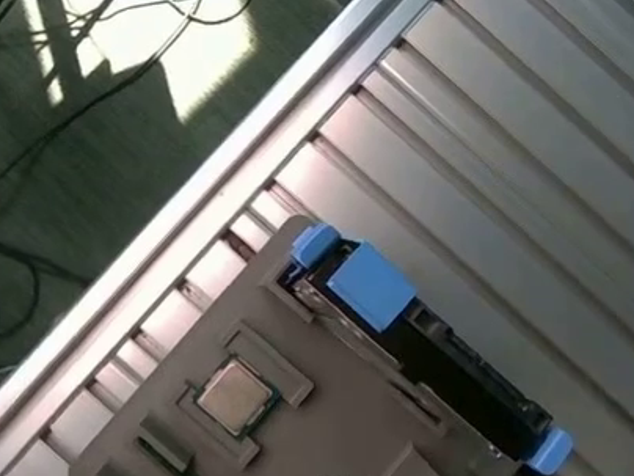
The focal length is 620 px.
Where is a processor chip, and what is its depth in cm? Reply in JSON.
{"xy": [234, 398], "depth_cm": 35.1}
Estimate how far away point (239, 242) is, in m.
0.381
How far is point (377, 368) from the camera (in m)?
0.350
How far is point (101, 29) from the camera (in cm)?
121.8
